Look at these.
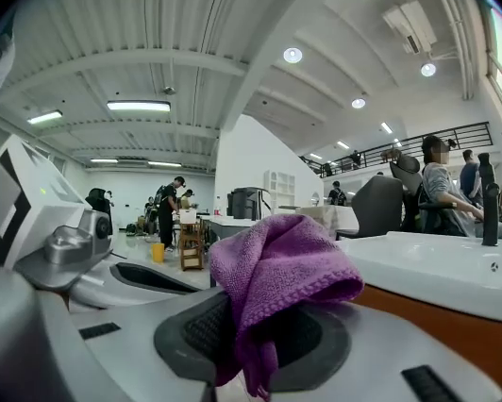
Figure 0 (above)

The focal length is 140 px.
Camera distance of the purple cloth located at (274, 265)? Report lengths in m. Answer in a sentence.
The depth of the purple cloth located at (274, 265) is 0.08 m.
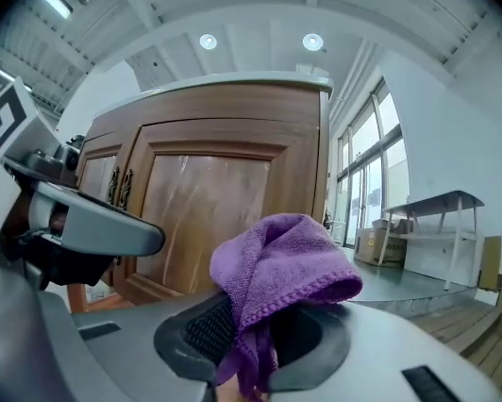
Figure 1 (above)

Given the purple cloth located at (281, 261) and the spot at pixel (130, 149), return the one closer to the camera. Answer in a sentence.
Of the spot at pixel (130, 149) and the purple cloth located at (281, 261), the one nearer the lens is the purple cloth located at (281, 261).
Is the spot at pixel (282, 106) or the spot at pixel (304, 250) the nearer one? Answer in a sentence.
Measured from the camera, the closer of the spot at pixel (282, 106) and the spot at pixel (304, 250) is the spot at pixel (304, 250).
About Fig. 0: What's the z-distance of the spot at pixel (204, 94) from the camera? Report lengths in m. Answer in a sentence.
Looking through the camera, the spot at pixel (204, 94) is about 2.24 m away.
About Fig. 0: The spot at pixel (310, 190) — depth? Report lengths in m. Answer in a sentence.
The distance between the camera and the spot at pixel (310, 190) comes out to 4.87 m.
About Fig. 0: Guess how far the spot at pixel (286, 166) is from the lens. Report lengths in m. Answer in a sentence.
The distance between the lens and the spot at pixel (286, 166) is 4.44 m.
